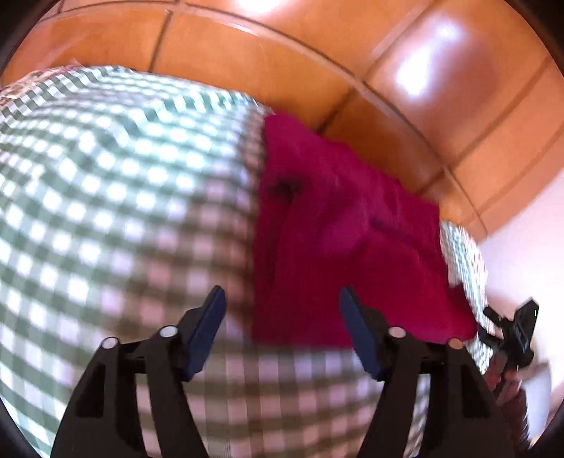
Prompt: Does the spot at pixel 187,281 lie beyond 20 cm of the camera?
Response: no

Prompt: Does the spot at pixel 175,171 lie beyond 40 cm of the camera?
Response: no

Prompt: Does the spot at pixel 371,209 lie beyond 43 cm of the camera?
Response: no

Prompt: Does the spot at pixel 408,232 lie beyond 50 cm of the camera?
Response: no

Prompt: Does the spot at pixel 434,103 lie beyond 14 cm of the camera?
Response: yes

